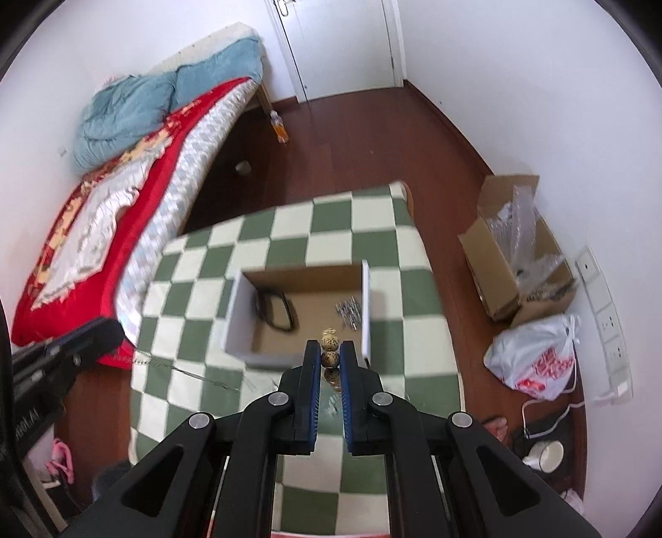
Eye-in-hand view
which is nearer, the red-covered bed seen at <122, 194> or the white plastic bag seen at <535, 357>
That's the white plastic bag.
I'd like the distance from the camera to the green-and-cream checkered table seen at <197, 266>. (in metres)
I'd estimate 0.470m.
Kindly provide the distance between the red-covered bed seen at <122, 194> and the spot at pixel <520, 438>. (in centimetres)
Looks like 147.5cm.
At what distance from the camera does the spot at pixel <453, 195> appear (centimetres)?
100.7cm or so.
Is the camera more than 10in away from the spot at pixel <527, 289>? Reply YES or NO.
YES.
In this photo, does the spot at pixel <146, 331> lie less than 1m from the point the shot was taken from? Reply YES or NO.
YES.
